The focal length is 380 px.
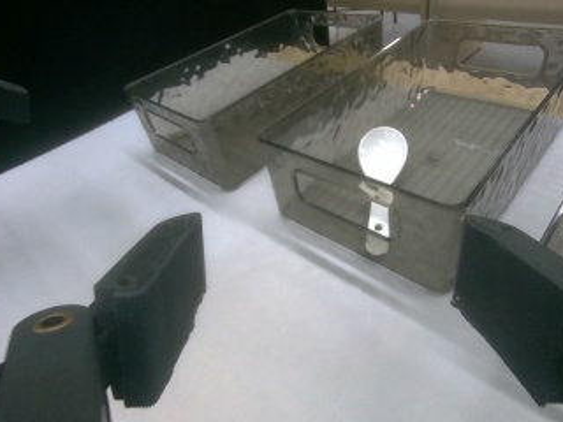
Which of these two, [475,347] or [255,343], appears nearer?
[475,347]

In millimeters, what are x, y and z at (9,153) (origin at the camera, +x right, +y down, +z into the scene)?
(-356, -75, 511)

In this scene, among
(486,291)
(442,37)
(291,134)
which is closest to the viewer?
(486,291)

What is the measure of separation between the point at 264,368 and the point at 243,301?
52mm

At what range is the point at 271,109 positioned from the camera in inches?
14.11

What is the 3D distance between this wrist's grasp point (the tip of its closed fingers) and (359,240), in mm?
157

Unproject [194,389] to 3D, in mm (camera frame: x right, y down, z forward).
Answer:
(-51, 105, 226)

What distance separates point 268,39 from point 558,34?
0.33 metres

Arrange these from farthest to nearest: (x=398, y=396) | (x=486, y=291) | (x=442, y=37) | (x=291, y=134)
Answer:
(x=442, y=37) → (x=291, y=134) → (x=398, y=396) → (x=486, y=291)

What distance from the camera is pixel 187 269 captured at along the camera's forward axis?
7.9 centimetres

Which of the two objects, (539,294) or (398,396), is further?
(398,396)

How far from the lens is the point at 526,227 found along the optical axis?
10.46 inches

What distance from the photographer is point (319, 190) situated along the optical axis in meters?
0.34

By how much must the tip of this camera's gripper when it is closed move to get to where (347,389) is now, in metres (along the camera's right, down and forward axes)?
(0.024, 0.092, 0.097)

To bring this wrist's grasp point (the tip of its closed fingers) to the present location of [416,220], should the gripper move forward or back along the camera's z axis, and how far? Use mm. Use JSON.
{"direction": "forward", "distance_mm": 98}

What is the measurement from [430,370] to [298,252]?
4.81 inches

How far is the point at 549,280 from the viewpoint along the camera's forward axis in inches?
2.60

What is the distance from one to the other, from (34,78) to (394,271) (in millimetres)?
511

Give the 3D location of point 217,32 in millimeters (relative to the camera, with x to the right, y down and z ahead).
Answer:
(-106, -297, 637)

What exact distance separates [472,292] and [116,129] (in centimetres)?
50.9

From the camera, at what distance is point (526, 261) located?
0.07m

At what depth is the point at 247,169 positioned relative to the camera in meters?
0.36

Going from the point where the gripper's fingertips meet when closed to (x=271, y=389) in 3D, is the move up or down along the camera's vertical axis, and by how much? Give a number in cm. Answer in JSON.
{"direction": "down", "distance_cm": 9.5}

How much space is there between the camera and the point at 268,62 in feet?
1.71

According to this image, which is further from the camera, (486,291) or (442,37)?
(442,37)

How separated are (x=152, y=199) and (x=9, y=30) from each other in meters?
0.30

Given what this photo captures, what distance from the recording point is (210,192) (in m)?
0.37
